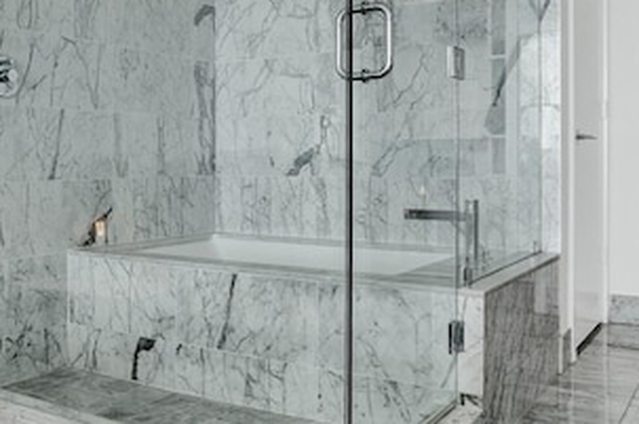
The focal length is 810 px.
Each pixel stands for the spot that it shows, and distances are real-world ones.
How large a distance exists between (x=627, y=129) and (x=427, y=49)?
261cm

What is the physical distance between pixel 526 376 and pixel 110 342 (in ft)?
4.47

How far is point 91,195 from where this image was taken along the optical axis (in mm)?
2854

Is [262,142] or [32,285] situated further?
[262,142]

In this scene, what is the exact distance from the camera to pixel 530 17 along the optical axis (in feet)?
10.7

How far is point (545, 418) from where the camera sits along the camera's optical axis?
281 centimetres

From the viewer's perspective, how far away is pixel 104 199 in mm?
2889

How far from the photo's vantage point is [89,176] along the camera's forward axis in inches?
113

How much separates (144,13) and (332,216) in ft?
4.68

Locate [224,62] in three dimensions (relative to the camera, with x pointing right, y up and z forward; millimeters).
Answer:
(-397, 626, 3319)

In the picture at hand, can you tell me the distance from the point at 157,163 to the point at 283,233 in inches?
30.4

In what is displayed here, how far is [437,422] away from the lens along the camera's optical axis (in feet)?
7.34

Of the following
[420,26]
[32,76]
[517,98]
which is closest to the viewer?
[420,26]

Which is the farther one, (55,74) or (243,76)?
(243,76)

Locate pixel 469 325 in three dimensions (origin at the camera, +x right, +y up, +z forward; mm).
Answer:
(417, -318, 2433)

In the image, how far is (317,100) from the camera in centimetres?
268

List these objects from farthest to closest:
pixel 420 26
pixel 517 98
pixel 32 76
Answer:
pixel 517 98
pixel 32 76
pixel 420 26

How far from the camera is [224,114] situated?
3349mm

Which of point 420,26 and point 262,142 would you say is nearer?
point 420,26

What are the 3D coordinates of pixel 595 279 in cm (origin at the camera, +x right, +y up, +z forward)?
(132, -31, 421)

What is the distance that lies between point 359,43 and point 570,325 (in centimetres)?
207

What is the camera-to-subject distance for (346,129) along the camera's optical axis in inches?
74.3

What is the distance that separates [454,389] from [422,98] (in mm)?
818
